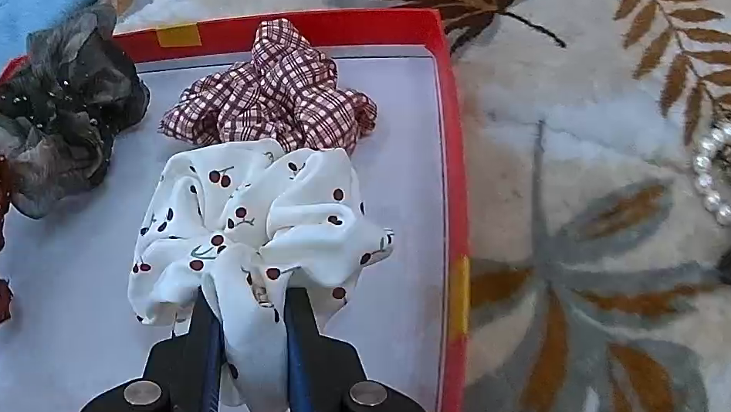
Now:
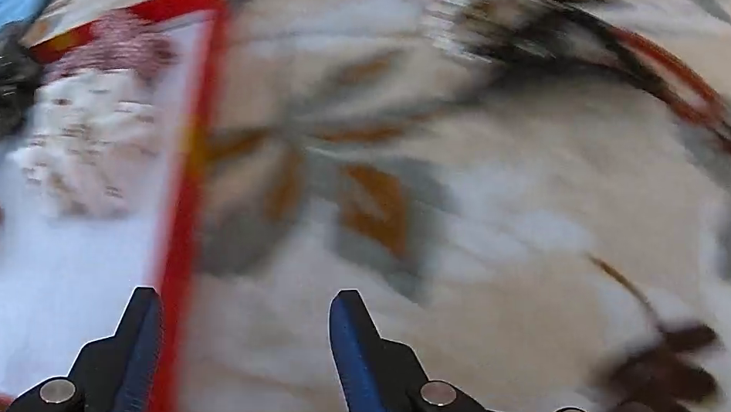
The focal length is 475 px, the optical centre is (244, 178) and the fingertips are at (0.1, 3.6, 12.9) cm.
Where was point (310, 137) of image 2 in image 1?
[573, 294]
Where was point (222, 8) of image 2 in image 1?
[440, 52]
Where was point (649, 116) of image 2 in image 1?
out of view
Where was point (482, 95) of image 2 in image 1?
out of view
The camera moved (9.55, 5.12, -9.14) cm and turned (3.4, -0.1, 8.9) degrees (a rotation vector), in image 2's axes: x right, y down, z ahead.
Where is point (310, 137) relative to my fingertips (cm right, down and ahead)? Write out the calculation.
Same point in image 1: (573, 294)
Lens distortion: too large to triangulate
Depth ≈ 22.9 cm
Right of the camera = (x − centre x) × depth / focal length = (310 − 244) × 22.9 / 475 = 3.2 cm
Down from the camera = (y − centre y) × depth / focal length = (137 − 178) × 22.9 / 475 = -2.0 cm
Offset = (right, down, depth) − fingertips = (3.2, -2.0, 22.9) − (0.1, 3.6, 12.9) = (3.1, -5.6, 10.0) cm
If I closed now, would that point be between the fingertips? no
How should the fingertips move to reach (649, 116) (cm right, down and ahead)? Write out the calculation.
Same point in image 1: out of view, so can't triangulate
Depth ≈ 15.4 cm
Right of the camera ≈ 18.3 cm
Down from the camera ≈ -2.8 cm
Offset = (right, down, depth) − fingertips = (18.3, -2.8, 15.4) − (0.1, 3.6, 12.9) = (18.2, -6.4, 2.5) cm
If I closed now, would that point be between the fingertips? no
